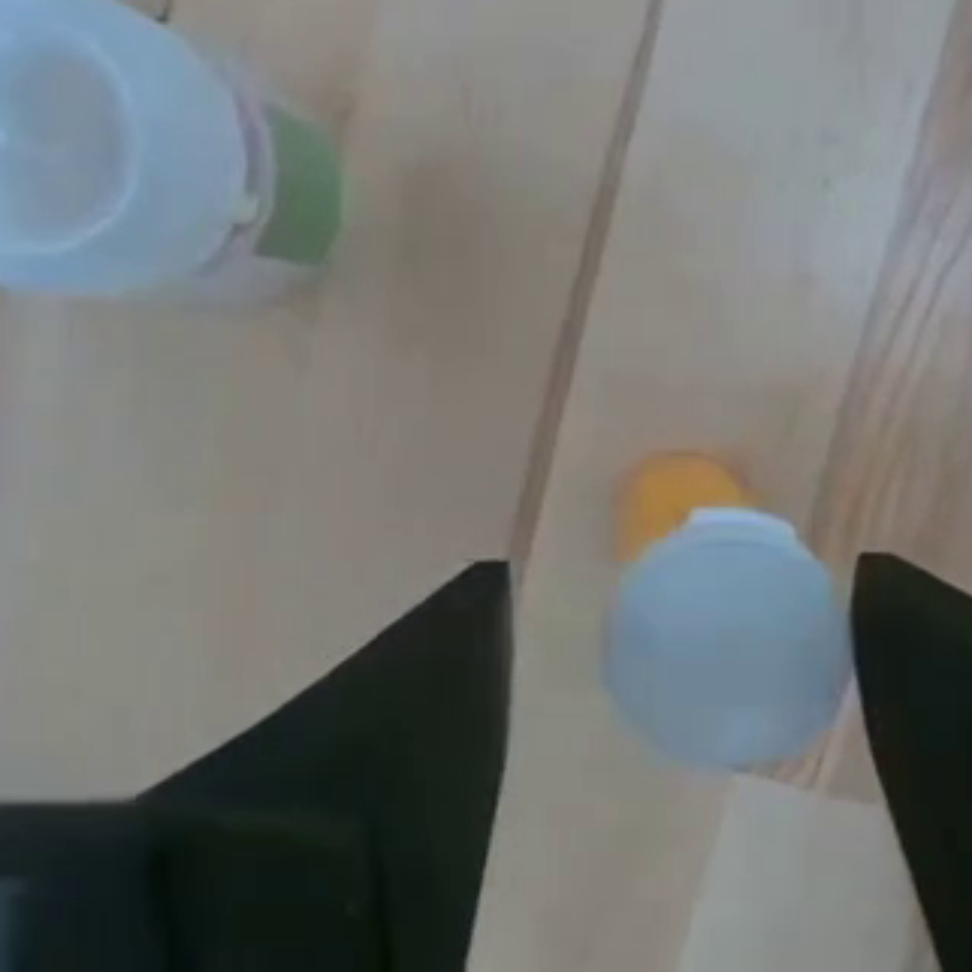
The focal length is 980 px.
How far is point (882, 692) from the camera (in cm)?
9.2
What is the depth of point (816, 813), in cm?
16.8
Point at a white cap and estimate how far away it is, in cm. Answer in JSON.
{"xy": [729, 653], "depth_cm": 10.0}
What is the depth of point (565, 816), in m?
0.170
